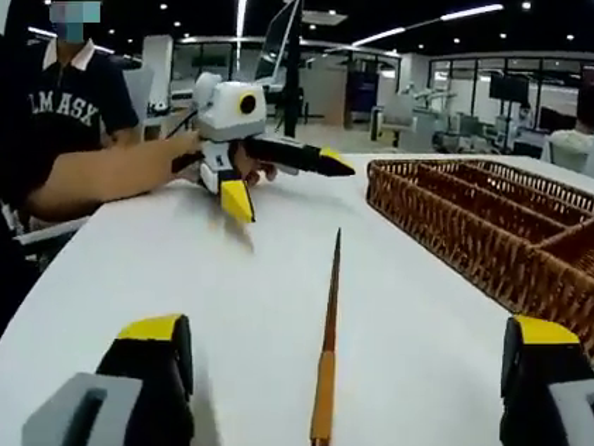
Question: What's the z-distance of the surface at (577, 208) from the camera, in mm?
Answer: 217

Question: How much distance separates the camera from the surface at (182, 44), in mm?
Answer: 4946

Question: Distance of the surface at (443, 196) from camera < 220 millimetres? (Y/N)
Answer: N

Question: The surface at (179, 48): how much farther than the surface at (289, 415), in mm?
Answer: 4853

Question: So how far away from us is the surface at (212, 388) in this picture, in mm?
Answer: 131

